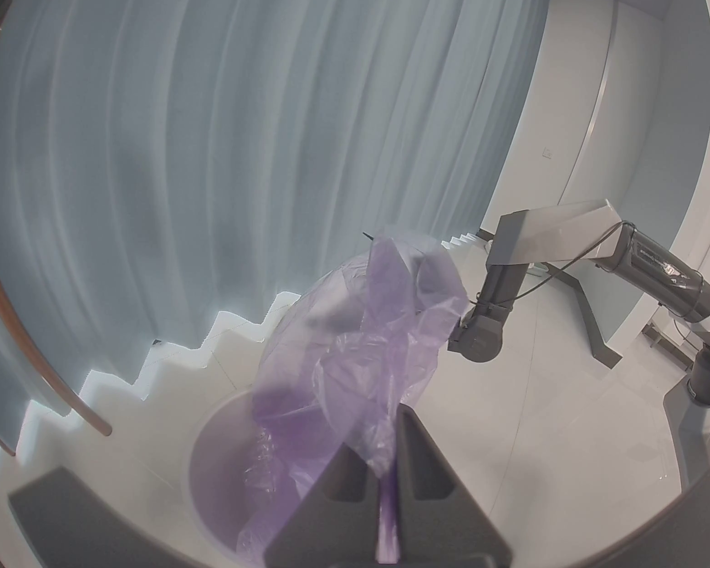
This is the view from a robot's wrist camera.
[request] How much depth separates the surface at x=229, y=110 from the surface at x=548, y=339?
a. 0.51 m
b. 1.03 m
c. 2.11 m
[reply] a. 0.51 m
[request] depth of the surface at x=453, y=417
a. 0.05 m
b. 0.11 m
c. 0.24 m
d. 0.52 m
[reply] d. 0.52 m
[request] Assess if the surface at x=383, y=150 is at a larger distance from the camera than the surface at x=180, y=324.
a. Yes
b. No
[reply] a. Yes
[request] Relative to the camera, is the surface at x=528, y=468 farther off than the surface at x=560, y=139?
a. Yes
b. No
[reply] b. No
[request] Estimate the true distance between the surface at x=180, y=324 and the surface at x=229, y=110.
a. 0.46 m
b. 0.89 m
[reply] a. 0.46 m
